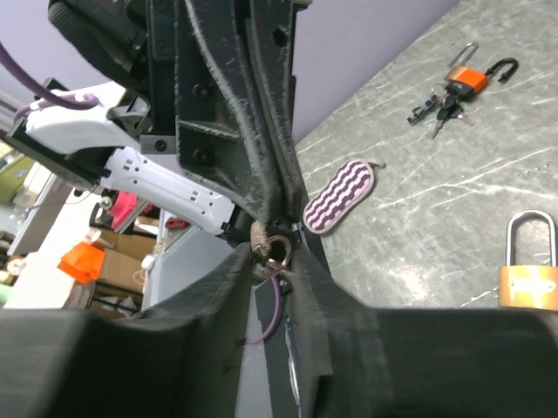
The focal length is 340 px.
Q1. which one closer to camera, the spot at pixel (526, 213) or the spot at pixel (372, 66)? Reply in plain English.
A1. That's the spot at pixel (526, 213).

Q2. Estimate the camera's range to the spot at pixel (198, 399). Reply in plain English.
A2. It's about 6.8 cm away.

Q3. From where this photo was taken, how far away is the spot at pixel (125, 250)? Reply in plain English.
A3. 243.8 cm or so.

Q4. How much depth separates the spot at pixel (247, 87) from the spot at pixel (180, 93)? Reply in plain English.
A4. That's about 2.5 cm.

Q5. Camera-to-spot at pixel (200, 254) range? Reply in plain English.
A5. It's roughly 88.7 cm from the lens.

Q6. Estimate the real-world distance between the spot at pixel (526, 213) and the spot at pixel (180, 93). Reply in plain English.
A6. They're about 40.7 cm apart.

